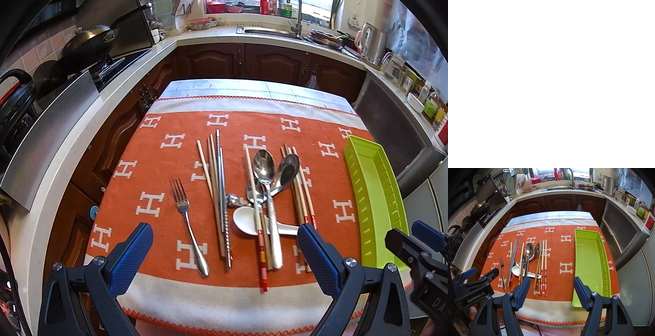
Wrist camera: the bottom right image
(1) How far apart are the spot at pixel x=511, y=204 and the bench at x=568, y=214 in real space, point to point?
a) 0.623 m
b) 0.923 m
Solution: a)
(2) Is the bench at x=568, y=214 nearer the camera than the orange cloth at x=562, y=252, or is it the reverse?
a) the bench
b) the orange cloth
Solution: b)
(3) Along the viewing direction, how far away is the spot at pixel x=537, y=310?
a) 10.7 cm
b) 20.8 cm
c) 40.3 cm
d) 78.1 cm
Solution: b)
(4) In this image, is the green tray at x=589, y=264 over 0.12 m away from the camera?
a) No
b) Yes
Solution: b)
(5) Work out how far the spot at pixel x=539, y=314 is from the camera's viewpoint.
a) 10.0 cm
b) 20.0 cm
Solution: b)
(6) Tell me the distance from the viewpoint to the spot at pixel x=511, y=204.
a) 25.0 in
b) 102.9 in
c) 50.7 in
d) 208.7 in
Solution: a)
